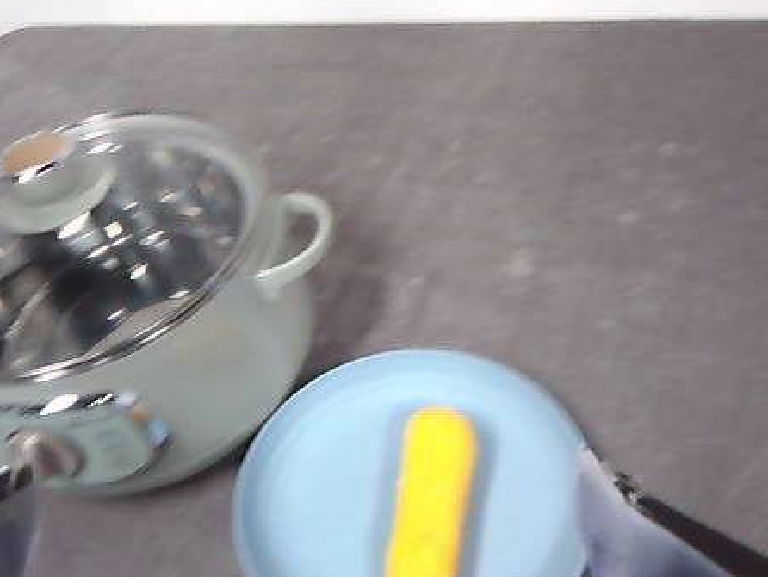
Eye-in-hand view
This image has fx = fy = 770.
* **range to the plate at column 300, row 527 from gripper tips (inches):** 13
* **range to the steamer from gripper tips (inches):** 12
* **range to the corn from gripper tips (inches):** 11
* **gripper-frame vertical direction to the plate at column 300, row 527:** down
